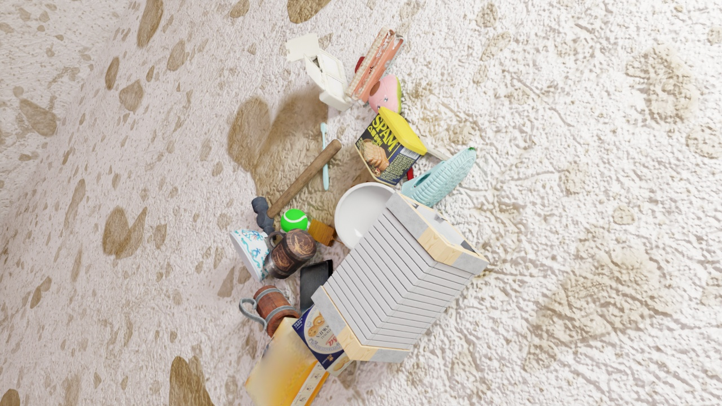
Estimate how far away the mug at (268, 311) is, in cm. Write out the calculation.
Edges: (240, 299), (272, 336)
Real size across the view ~ 11.1 cm
Size in pixels = sqrt((272 - 240)**2 + (336 - 299)**2) = 49 px
Focal length ~ 520 px
Depth = focal length * real size / size in pixels = 520 * 11.1 / 49 = 117.8 cm
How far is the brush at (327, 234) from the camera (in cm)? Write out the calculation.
Edges: (308, 227), (342, 243)
Real size across the view ~ 8.6 cm
Size in pixels = sqrt((342 - 308)**2 + (243 - 227)**2) = 38 px
Depth = focal length * real size / size in pixels = 520 * 8.6 / 38 = 117.7 cm
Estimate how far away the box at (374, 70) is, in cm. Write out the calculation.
Edges: (395, 31), (351, 100)
Real size across the view ~ 18.9 cm
Size in pixels = sqrt((395 - 351)**2 + (100 - 31)**2) = 82 px
Depth = focal length * real size / size in pixels = 520 * 18.9 / 82 = 119.9 cm
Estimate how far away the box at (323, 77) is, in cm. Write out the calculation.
Edges: (294, 38), (351, 106)
Real size across the view ~ 20.9 cm
Size in pixels = sqrt((351 - 294)**2 + (106 - 38)**2) = 89 px
Depth = focal length * real size / size in pixels = 520 * 20.9 / 89 = 122.1 cm
